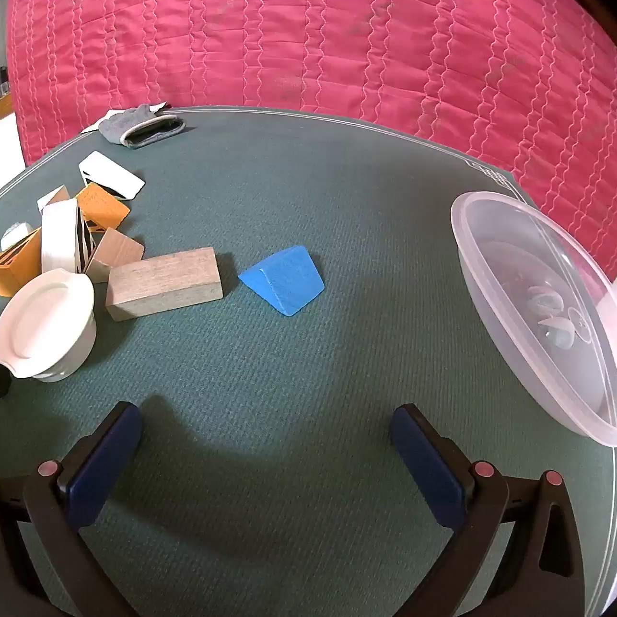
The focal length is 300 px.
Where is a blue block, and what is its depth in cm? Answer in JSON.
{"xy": [287, 280], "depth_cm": 14.2}
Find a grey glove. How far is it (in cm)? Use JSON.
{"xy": [138, 126], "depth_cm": 27.2}
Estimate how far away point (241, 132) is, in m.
0.313
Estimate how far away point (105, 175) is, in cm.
19.8
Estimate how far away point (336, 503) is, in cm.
9.2
